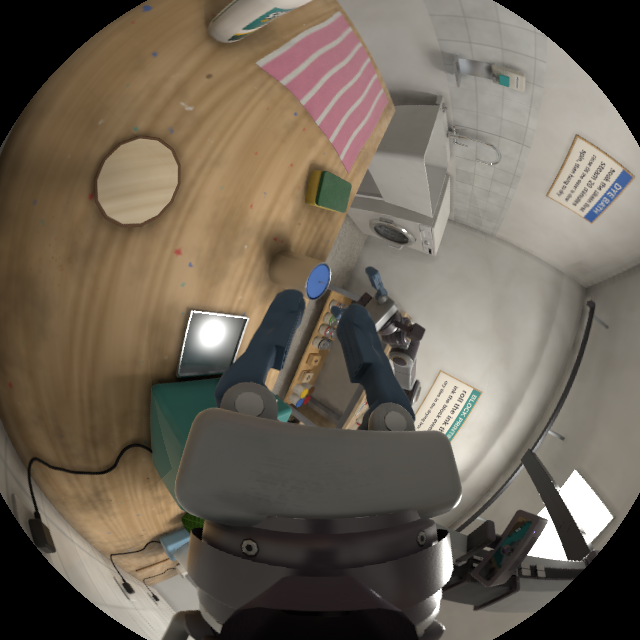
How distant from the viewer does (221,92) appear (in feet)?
0.46

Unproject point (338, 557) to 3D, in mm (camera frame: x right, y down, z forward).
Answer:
(3, 37, 20)

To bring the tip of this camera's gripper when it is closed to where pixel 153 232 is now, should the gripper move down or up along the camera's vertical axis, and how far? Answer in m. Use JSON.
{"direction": "up", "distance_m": 0.095}

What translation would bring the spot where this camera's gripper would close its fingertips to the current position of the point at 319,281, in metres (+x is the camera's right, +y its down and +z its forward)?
(-0.002, -0.056, 0.214)

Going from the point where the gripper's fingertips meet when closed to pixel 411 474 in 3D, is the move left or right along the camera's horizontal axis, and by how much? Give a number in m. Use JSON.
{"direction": "right", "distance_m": 0.021}

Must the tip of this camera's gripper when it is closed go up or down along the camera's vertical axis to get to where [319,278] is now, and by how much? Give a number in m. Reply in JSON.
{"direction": "up", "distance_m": 0.061}

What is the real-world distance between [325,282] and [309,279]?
0.148 feet

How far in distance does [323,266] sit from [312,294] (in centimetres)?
4.7

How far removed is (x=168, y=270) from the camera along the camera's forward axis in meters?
0.22

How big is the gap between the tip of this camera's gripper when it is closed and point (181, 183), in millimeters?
227

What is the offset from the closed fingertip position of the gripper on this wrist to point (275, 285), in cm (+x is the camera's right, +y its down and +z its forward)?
(-8.1, -5.9, 26.3)

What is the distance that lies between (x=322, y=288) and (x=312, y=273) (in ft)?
0.15

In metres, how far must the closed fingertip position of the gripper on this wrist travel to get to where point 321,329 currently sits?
1.92

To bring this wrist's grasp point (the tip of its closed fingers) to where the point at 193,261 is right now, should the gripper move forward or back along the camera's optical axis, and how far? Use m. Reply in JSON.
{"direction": "forward", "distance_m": 0.119}

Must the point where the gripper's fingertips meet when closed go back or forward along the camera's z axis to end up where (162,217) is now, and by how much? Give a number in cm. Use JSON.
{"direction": "forward", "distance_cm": 6.0}

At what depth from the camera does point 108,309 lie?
16.7cm

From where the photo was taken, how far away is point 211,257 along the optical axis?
261mm

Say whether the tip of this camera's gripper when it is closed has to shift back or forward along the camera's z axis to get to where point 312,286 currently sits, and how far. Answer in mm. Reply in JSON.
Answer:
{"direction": "forward", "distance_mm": 209}

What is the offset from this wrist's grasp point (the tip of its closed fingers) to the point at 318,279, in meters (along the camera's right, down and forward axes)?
(-0.003, -0.059, 0.213)

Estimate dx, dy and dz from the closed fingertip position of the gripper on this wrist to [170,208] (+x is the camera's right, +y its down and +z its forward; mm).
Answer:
(-170, -123, 63)
